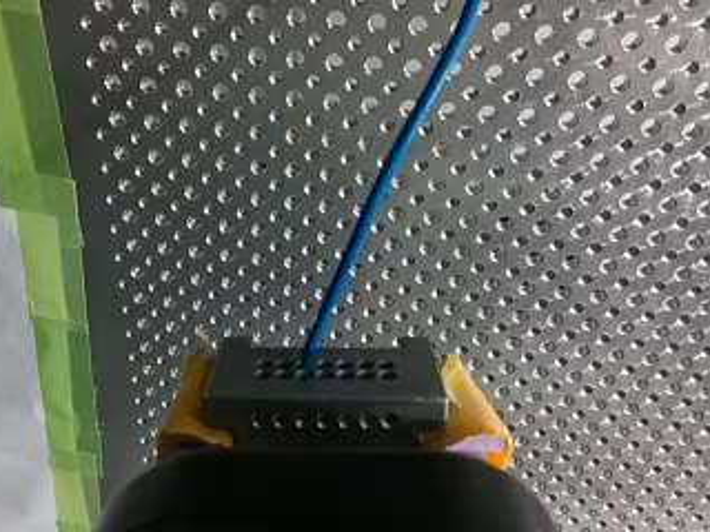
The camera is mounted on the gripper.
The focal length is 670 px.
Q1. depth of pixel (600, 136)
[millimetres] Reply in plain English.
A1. The camera is separated from pixel (600, 136) by 349 mm.

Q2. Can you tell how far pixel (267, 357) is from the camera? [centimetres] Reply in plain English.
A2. The estimated depth of pixel (267, 357) from the camera is 12.2 cm.

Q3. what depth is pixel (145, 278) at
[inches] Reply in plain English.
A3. The depth of pixel (145, 278) is 16.6 in.

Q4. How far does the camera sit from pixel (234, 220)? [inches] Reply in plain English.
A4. Along the camera's viewing axis, pixel (234, 220) is 15.5 in out.

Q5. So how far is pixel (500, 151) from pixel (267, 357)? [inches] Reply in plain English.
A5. A string stretched from pixel (500, 151) to pixel (267, 357) would measure 10.4 in.

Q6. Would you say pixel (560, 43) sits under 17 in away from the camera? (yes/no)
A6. yes

